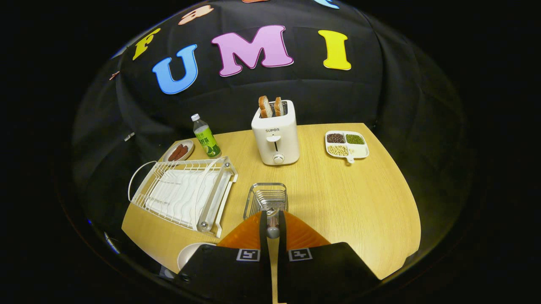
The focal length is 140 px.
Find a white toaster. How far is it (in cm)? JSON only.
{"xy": [275, 129], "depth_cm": 34.0}
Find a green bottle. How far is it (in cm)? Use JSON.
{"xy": [201, 130], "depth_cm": 43.6}
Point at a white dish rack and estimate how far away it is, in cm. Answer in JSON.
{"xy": [184, 187], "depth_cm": 41.0}
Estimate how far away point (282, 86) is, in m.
0.568
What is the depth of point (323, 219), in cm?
26.4
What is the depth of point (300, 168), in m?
0.408
